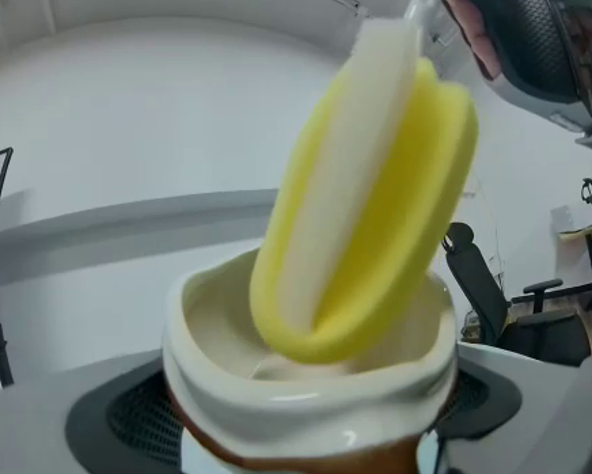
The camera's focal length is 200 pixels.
Operator: Checking: how far is the point at 471,95 from my camera right now?
Robot: Around 203.0 cm.
Operator: Checking: how far is the point at 139,270 from my camera right now?
Robot: Around 79.7 cm.
Operator: Checking: how far is the point at 158,262 from my camera right now?
Robot: Around 84.3 cm.
Operator: Checking: how far is the point at 167,238 from my camera right now?
Robot: Around 89.2 cm.
Operator: Checking: how far is the point at 158,196 from my camera right now?
Robot: Around 75.9 cm.
Operator: Checking: how far is the point at 293,93 from my camera right now?
Robot: Around 130.5 cm.
Operator: Tell me the distance from the viewpoint to the point at 163,265.
Robot: Around 84.8 cm.
